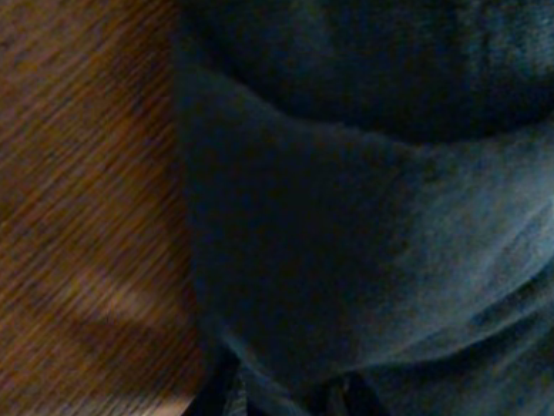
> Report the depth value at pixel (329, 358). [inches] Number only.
3
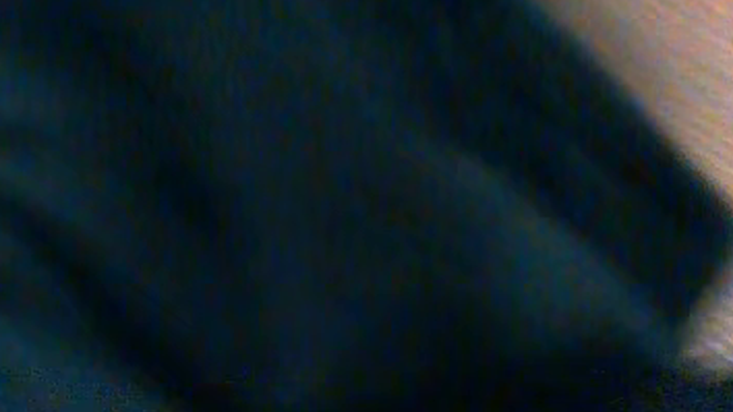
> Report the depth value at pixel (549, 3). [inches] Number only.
5
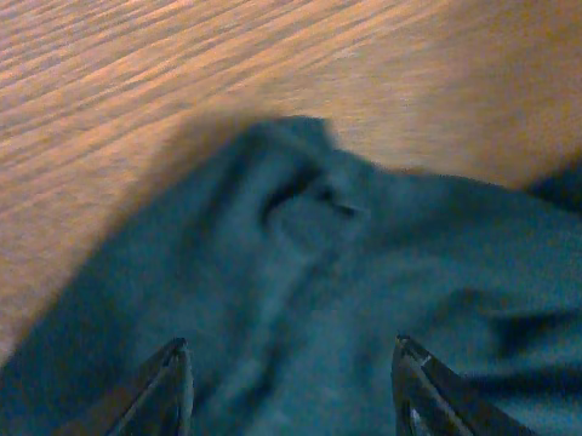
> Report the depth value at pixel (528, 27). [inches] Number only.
6
